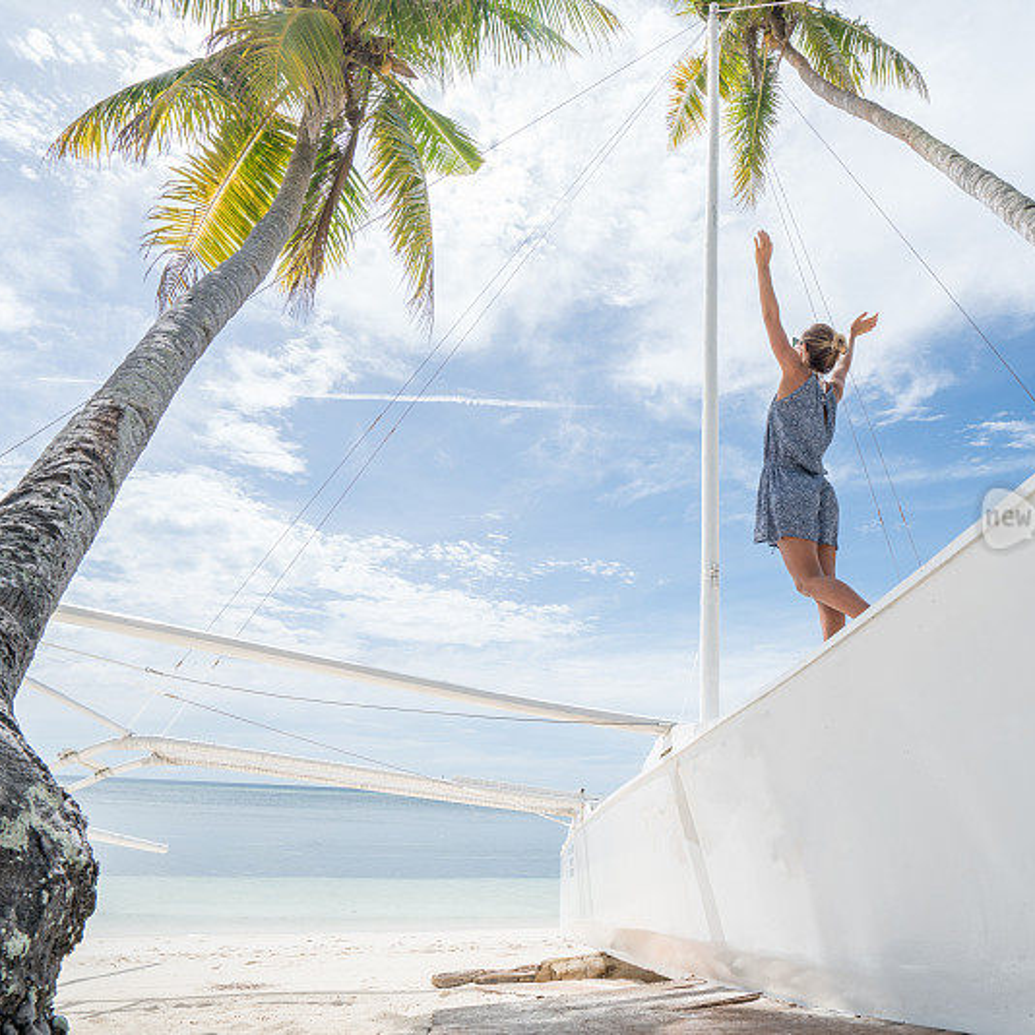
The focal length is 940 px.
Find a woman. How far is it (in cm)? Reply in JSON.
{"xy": [801, 452], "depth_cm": 432.9}
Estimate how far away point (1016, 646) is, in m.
2.716
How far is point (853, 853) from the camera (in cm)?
307.1
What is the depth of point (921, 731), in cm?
288.6
